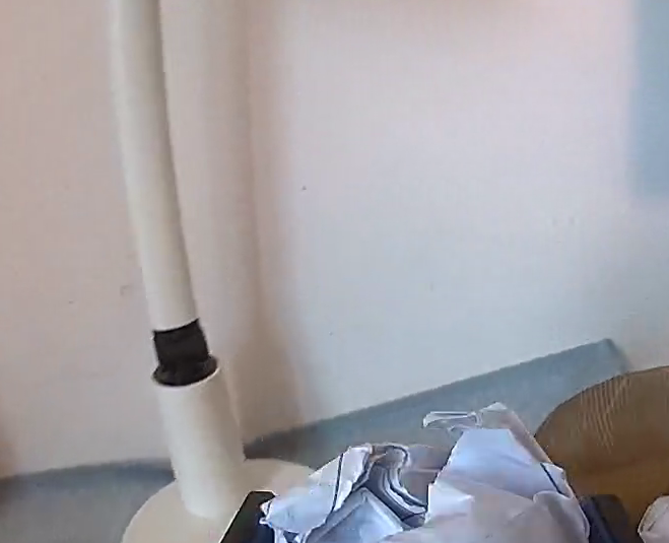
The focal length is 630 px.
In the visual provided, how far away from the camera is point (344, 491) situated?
0.098 m

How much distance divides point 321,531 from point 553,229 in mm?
401

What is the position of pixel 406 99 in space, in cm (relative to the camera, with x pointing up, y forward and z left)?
(11.5, 40.6, -4.5)

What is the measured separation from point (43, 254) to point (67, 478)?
0.178 m

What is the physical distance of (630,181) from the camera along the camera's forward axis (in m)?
0.451

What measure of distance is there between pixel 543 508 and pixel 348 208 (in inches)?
13.57

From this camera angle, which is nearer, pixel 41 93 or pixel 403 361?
pixel 41 93

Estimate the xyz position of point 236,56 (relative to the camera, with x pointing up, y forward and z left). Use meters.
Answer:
(0.137, 0.380, 0.065)

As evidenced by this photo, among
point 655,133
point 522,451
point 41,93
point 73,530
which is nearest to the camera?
point 522,451

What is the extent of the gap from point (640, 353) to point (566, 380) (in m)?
0.090

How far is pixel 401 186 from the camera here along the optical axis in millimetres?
424

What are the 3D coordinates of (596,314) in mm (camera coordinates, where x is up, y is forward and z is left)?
(-33, 483, -215)

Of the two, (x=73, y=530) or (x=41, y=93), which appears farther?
(x=73, y=530)

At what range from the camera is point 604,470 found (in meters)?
0.375

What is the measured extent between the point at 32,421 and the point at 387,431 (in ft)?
0.908

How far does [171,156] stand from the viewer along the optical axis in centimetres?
32.7

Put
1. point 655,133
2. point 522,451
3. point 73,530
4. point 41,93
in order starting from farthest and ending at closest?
point 655,133 > point 73,530 > point 41,93 > point 522,451

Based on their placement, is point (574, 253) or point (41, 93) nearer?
point (41, 93)

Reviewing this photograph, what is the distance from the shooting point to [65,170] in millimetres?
383

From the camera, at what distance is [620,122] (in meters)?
0.433

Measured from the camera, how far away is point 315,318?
44.5cm

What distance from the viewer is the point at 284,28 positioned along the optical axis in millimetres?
379

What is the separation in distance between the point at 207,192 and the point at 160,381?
126 mm
